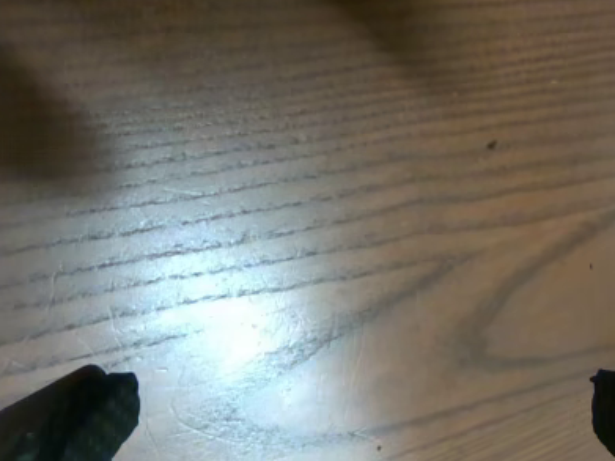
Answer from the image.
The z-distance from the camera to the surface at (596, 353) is 22.7 cm.
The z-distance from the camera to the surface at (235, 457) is 18.4 cm.
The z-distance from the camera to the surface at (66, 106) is 12.5 cm.
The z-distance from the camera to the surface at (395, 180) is 15.8 cm.
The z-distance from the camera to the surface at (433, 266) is 17.6 cm.
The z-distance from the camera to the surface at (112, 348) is 15.4 cm.
